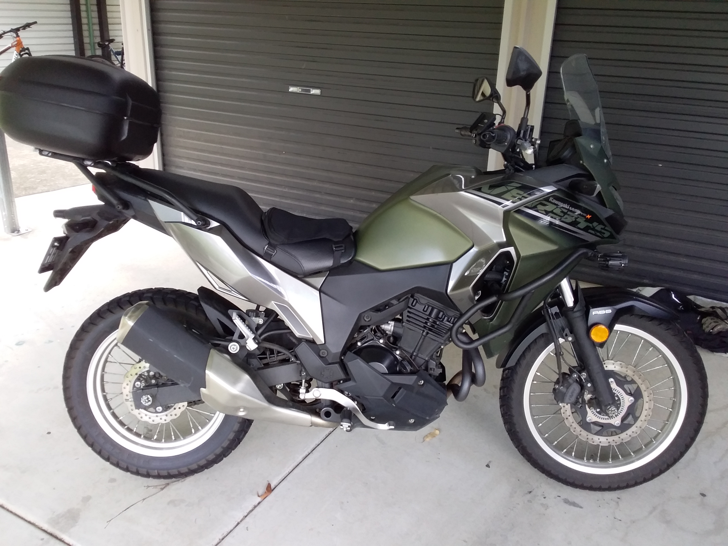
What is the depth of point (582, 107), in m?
1.98
